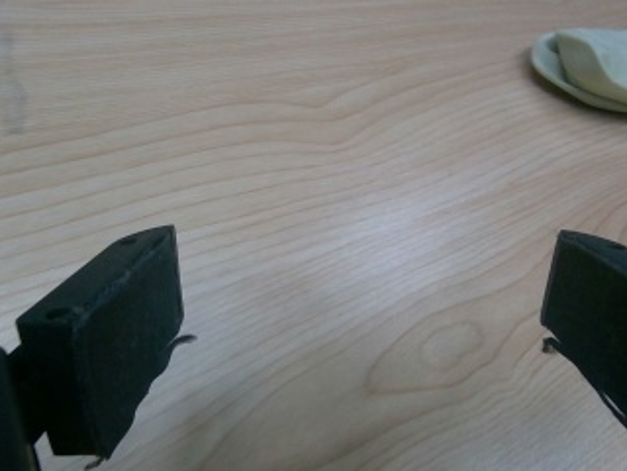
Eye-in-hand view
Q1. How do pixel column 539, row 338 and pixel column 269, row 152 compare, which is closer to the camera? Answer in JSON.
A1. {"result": "pixel column 539, row 338"}

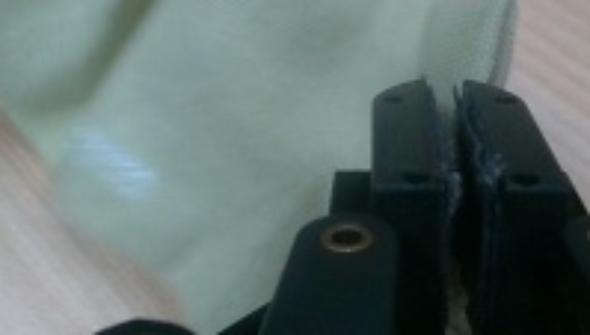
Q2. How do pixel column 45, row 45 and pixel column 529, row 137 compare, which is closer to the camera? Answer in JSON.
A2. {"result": "pixel column 529, row 137"}

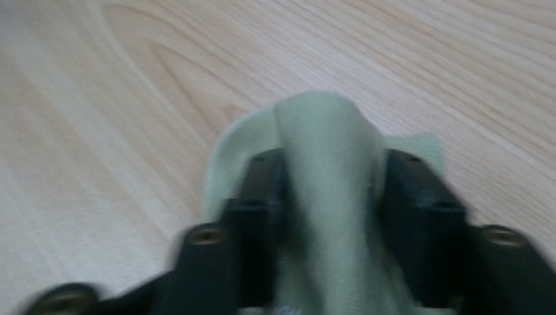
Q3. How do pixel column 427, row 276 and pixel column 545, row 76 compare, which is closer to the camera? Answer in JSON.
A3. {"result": "pixel column 427, row 276"}

